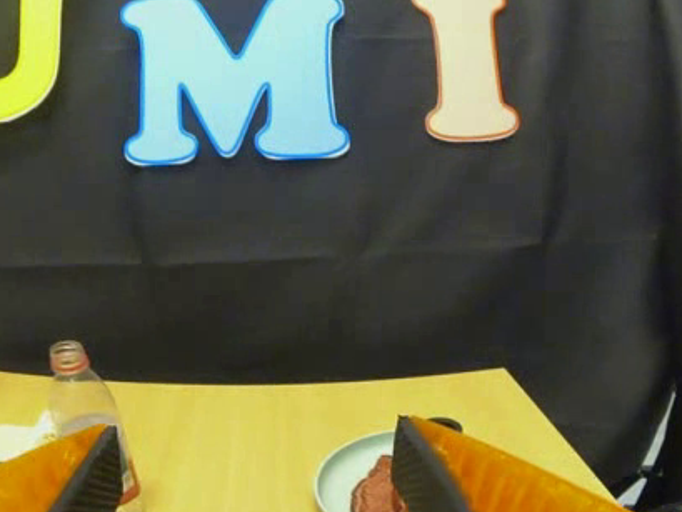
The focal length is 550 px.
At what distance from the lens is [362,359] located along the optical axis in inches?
35.76

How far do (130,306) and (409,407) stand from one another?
1.593ft

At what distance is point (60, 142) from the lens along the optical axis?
764 millimetres

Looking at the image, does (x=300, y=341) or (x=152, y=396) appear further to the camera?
(x=300, y=341)

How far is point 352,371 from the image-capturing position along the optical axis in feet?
2.991

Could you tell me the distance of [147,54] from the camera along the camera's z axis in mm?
757

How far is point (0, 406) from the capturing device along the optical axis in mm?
624

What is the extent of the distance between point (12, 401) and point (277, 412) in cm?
38.1

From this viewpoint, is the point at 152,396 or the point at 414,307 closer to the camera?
the point at 152,396

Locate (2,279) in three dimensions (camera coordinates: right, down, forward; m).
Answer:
(-0.578, 0.059, 0.795)

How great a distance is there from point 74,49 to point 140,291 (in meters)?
0.472

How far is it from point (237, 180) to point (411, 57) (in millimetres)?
363

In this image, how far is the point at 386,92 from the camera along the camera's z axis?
822 millimetres

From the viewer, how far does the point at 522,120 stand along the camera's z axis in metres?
0.847

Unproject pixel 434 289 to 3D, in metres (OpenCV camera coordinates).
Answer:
(0.157, 0.065, 0.892)

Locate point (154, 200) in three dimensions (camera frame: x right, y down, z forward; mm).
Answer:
(-295, -97, 812)

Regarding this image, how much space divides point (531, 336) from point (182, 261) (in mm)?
621

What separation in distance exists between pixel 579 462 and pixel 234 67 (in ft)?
2.594

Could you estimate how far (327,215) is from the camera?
2.799 feet

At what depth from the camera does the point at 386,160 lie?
2.770ft
